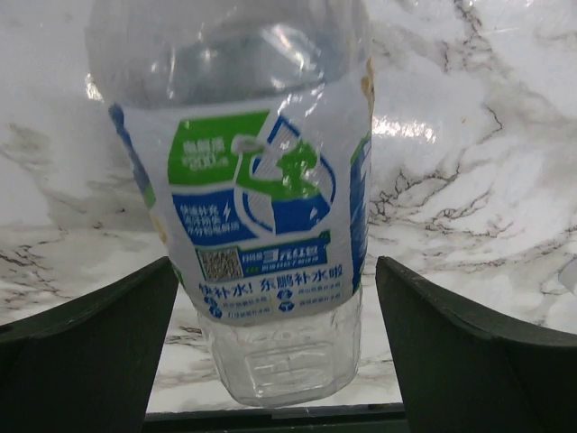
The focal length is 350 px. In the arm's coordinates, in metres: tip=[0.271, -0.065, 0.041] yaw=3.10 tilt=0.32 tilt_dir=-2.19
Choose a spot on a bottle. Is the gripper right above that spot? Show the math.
Bottle: at (245, 178)
Spot straight below the gripper: (275, 265)
Gap right in the picture ≈ -0.011 m
Gap up in the picture ≈ 0.065 m
Picture right, in the arm's axes = (cos(yaw), sin(yaw)) = (cos(3.10), sin(3.10)) = (-0.999, 0.042)
Picture up, in the arm's axes = (-sin(yaw), cos(yaw)) = (-0.042, -0.999)
Move = gap right × picture right + gap up × picture up = -0.011 × (-0.999, 0.042) + 0.065 × (-0.042, -0.999) = (0.008, -0.065) m
New position = tip + move = (0.271, -0.065) + (0.008, -0.065) = (0.279, -0.130) m
Distance to move = √(0.008² + (-0.065)²) = 0.065 m
Lined up (within 0.02 m)? 0.065 ≥ 0.02, so no
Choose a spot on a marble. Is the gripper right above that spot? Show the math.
Marble: at (473, 198)
Spot straight below the gripper: (275, 265)
Gap right in the picture ≈ 0.106 m
Gap up in the picture ≈ 0.006 m
Picture right, in the arm's axes = (cos(yaw), sin(yaw)) = (cos(3.10), sin(3.10)) = (-0.999, 0.042)
Picture up, in the arm's axes = (-sin(yaw), cos(yaw)) = (-0.042, -0.999)
Move = gap right × picture right + gap up × picture up = 0.106 × (-0.999, 0.042) + 0.006 × (-0.042, -0.999) = (-0.106, -0.002) m
New position = tip + move = (0.271, -0.065) + (-0.106, -0.002) = (0.165, -0.067) m
Distance to move = √((-0.106)² + (-0.002)²) = 0.106 m
Lined up (within 0.02 m)? 0.106 ≥ 0.02, so no
